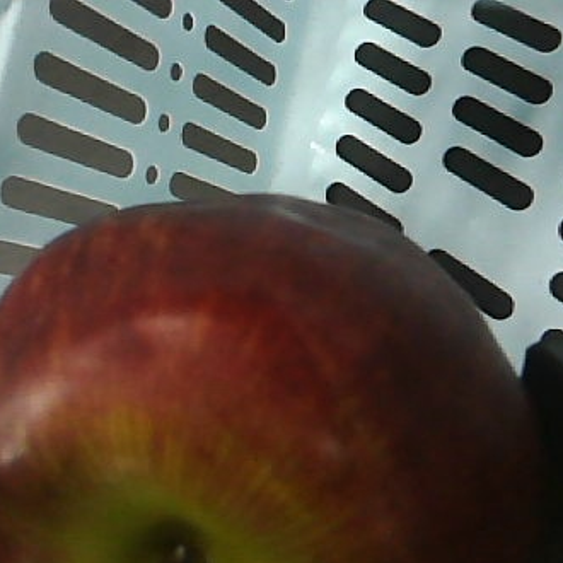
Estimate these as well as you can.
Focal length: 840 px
the basket vert. offset from the gripper's centerline, wrist cam - Up by 1.9 cm.
fingertips to the apple - 4.1 cm.
lateral move to align with the basket - Right by 8.2 cm.
